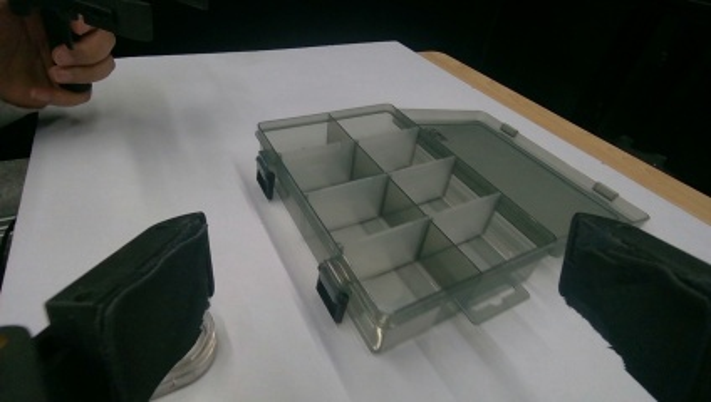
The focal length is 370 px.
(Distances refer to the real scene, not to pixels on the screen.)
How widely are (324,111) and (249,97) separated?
8.8 centimetres

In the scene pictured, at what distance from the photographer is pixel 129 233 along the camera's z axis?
0.804 feet

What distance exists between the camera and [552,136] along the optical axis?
418mm

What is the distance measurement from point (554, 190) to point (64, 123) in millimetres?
457

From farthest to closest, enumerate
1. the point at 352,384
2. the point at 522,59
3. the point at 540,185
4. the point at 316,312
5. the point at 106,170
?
the point at 522,59
the point at 540,185
the point at 106,170
the point at 316,312
the point at 352,384

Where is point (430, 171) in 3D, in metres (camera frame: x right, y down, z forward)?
(0.057, -0.022, 0.277)

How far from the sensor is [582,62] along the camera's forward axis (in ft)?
4.14

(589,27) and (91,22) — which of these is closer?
(91,22)

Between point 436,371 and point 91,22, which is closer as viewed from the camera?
point 436,371

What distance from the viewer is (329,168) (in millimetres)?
291

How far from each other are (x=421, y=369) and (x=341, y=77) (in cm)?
39.1

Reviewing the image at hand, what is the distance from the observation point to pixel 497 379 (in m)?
0.20

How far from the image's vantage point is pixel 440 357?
0.665 feet

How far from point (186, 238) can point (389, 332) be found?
0.448ft

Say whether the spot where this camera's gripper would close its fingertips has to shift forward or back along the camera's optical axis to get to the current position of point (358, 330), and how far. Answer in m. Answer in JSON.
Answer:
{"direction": "forward", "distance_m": 0.096}

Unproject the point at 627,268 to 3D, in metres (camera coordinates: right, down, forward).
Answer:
(0.051, 0.013, 0.068)

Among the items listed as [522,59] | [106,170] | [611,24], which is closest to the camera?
[106,170]

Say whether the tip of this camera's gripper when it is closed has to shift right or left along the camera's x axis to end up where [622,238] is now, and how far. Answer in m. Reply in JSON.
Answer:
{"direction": "right", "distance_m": 0.043}

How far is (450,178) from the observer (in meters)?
0.29

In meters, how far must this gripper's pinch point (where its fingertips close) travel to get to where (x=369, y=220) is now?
0.16

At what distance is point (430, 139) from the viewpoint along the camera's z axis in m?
0.31

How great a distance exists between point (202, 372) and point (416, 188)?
18.6 centimetres

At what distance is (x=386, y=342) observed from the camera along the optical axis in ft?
0.64

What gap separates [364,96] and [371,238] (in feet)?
0.94

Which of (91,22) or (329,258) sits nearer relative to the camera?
(329,258)

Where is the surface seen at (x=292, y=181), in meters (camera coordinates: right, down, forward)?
(-0.041, -0.012, 0.239)

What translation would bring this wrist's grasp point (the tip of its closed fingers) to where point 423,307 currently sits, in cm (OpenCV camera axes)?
(2.5, 4.5, 6.5)
